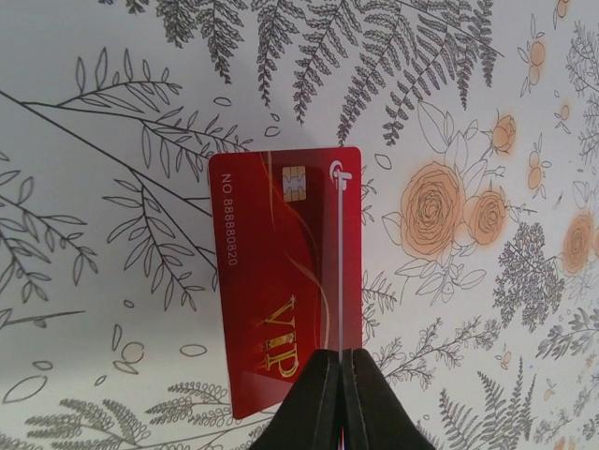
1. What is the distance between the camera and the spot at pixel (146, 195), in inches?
4.2
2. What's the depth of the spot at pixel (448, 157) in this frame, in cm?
16.4
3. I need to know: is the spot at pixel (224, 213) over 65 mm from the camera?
yes
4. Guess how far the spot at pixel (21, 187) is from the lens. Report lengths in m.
0.094
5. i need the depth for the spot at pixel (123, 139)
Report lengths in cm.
10.3
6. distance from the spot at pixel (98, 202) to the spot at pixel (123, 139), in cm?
1.6
